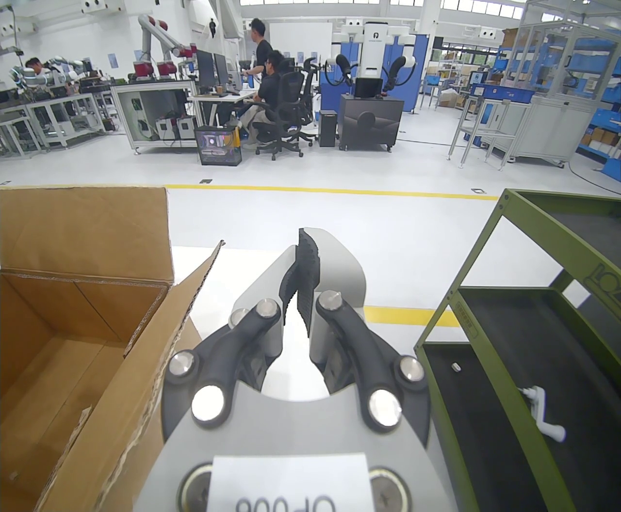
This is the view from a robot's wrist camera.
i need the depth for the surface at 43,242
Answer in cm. approximately 29.0 cm
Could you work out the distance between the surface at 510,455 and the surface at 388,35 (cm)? approximately 387.3 cm
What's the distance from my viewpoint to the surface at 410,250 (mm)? approximately 1577 mm
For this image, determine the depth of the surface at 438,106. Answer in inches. approximately 219.2 in
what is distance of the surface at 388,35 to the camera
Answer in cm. approximately 266.4 cm
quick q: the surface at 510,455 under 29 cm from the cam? no
